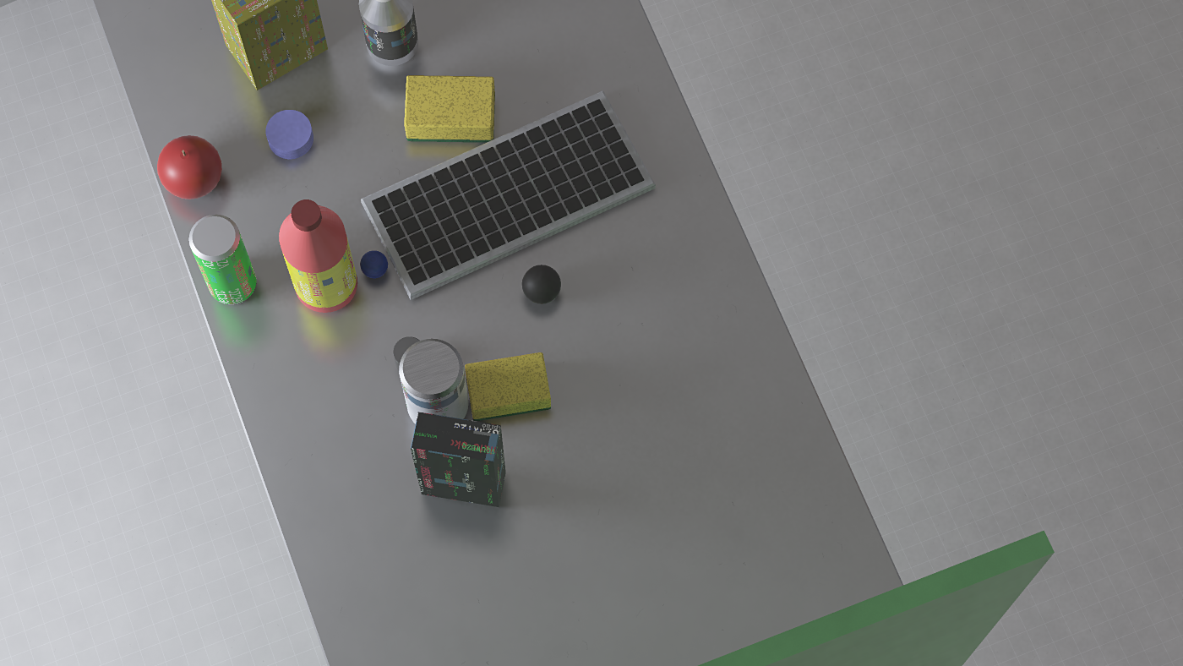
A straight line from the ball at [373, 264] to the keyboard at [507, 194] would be 0.17 m long.
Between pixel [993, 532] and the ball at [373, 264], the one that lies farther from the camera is pixel [993, 532].
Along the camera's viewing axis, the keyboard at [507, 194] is 2.43 m out.
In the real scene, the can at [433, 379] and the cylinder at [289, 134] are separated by 0.38 m, point to point.
